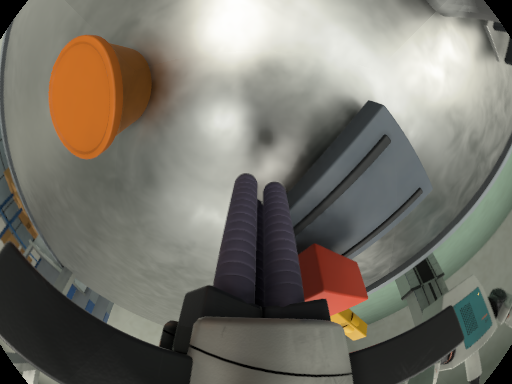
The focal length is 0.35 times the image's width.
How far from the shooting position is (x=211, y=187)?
0.626 feet

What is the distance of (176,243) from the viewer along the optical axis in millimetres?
256

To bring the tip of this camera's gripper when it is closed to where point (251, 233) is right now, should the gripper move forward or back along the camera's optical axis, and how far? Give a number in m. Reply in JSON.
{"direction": "back", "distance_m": 0.058}

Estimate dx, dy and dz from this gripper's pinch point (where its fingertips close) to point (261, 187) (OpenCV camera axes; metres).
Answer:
(0.004, -0.003, 0.047)

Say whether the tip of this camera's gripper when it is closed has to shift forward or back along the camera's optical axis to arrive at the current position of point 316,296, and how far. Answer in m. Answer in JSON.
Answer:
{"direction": "back", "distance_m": 0.027}

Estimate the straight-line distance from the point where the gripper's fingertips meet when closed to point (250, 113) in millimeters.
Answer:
66

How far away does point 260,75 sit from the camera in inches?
4.90

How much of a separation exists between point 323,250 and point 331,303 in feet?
0.163

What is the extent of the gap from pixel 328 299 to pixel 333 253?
0.148 ft

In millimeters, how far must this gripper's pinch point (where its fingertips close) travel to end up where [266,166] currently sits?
41

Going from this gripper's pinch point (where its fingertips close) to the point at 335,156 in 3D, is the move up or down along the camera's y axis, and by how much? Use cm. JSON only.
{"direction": "up", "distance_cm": 2.6}

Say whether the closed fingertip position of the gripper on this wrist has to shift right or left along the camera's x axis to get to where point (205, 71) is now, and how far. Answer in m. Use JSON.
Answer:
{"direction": "left", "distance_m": 0.044}

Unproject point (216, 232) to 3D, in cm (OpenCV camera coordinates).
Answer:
(-5.3, 5.4, 23.3)

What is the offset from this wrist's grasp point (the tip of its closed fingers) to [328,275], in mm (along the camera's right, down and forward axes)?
(56, 68, -18)

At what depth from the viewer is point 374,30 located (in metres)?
0.086

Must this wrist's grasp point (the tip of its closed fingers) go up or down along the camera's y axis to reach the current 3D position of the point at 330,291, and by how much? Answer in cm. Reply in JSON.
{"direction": "down", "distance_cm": 7.6}

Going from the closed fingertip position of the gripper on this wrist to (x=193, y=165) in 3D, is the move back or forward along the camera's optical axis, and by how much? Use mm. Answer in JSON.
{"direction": "forward", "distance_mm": 35}

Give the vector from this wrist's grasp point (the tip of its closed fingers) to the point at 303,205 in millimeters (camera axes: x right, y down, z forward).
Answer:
(40, 14, 11)

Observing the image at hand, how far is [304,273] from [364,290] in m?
0.072

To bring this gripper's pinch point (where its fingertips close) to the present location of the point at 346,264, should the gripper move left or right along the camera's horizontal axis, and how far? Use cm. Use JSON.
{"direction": "right", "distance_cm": 8.7}
